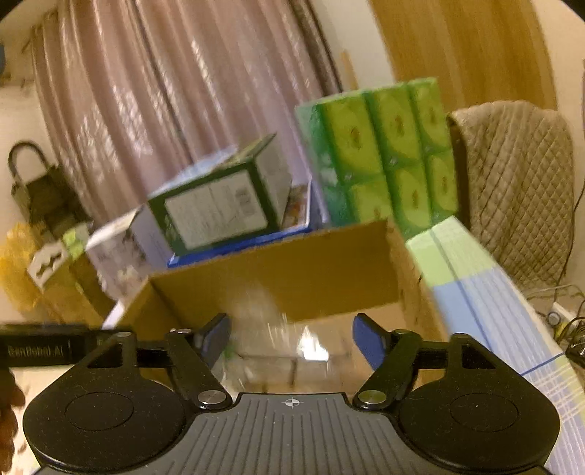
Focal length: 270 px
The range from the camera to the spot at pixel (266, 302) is 0.353 meters.
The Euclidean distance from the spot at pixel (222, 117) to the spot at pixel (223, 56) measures 0.337 meters.
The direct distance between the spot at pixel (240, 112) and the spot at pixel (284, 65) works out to 0.331 meters.
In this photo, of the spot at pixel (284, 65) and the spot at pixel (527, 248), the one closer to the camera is the spot at pixel (527, 248).
